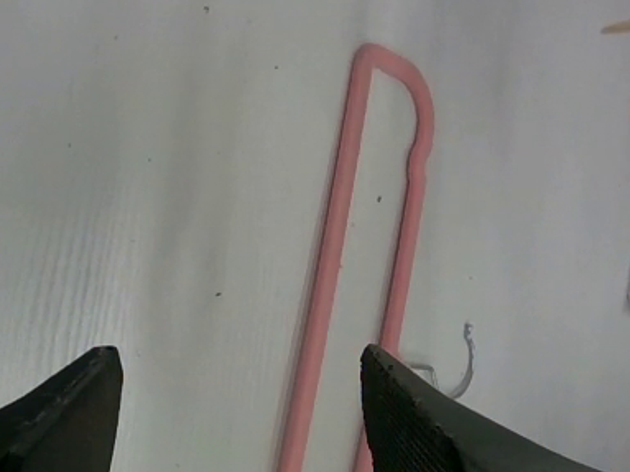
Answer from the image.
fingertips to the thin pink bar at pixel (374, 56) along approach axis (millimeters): 237
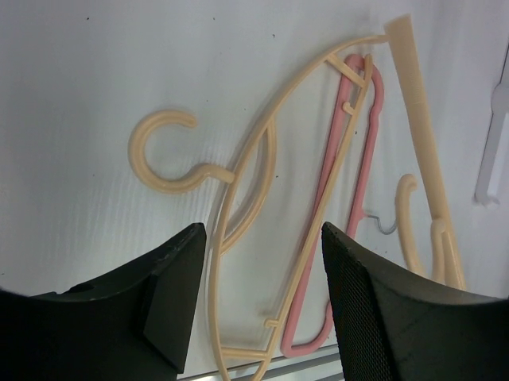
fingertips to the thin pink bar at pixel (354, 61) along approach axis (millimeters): 243
